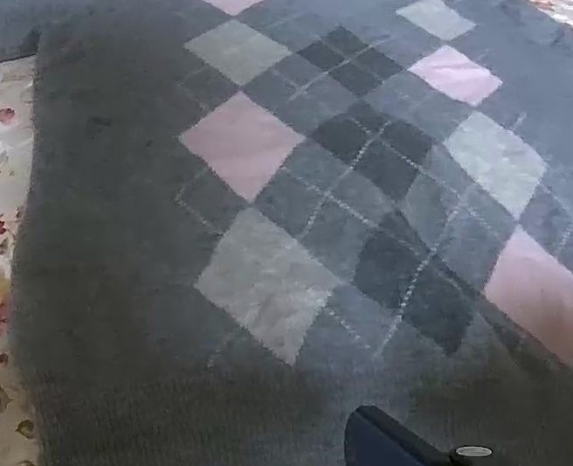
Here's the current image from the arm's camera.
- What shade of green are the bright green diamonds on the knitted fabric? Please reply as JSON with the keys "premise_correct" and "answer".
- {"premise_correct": false, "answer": "None of the diamonds are green; they are pink, light grey and dark grey."}
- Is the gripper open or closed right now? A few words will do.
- Can't tell; only part is visible.
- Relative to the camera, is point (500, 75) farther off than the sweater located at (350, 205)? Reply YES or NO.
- YES
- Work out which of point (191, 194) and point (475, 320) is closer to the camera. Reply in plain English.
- Point (475, 320) is nearer.
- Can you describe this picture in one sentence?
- A grey knitted garment with an argyle pattern of pink, light grey and dark grey diamonds lies spread over a pale floral fabric, with part of a dark gripper showing at the bottom edge.
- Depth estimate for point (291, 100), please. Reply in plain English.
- Roughly 36.9 centimetres.
